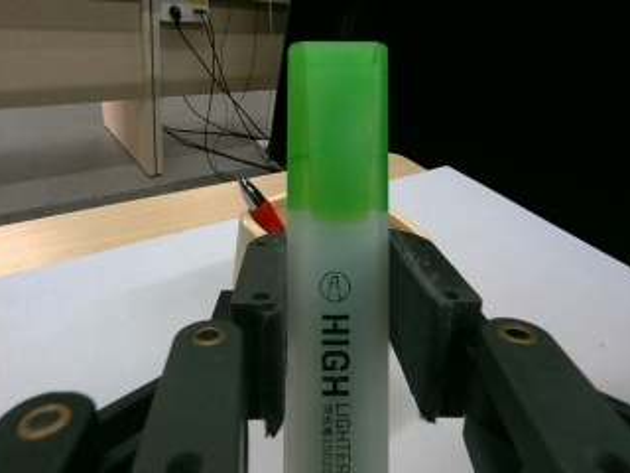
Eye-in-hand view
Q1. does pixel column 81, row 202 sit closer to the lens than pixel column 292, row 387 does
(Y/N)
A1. N

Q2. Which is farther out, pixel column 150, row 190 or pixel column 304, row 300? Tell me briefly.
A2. Pixel column 150, row 190.

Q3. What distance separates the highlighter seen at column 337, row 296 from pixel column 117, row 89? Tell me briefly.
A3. Looks like 163.3 cm.

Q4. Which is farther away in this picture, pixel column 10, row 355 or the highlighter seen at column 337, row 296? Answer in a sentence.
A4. The more distant is pixel column 10, row 355.

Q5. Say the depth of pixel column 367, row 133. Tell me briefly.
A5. 8.6 cm, roughly.

